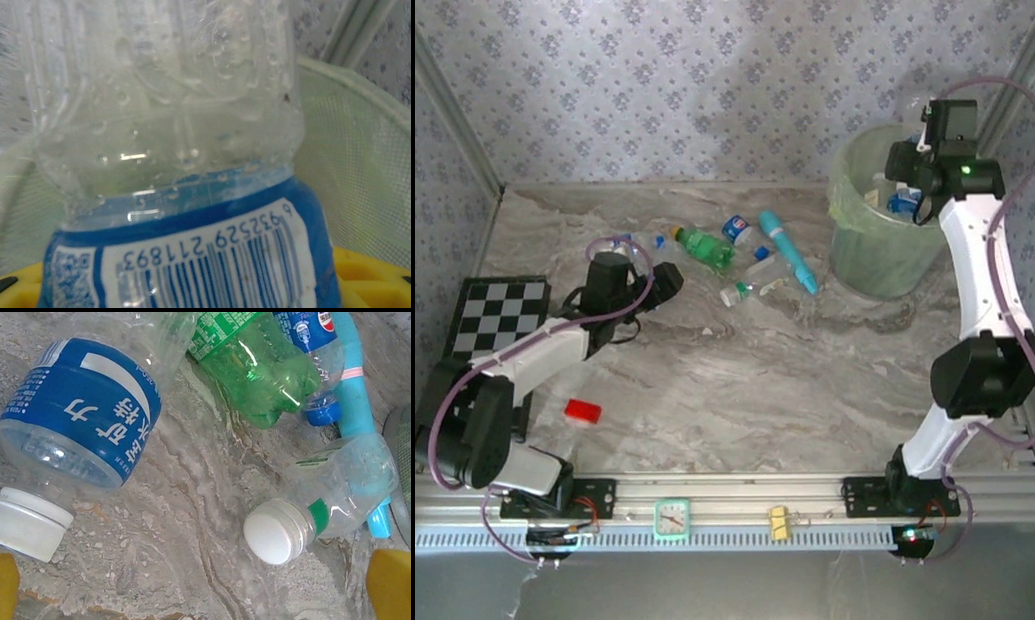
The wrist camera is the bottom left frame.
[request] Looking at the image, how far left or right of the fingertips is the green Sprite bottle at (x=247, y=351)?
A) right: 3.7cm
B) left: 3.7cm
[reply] A) right: 3.7cm
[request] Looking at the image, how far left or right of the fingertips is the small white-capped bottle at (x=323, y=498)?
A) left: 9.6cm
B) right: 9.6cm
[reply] B) right: 9.6cm
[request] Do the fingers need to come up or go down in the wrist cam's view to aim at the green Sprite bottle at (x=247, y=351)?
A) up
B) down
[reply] A) up
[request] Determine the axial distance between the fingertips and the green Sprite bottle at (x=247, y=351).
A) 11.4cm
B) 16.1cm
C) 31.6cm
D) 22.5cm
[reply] B) 16.1cm
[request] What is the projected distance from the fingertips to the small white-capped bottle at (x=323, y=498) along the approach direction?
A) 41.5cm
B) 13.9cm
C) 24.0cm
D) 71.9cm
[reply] B) 13.9cm
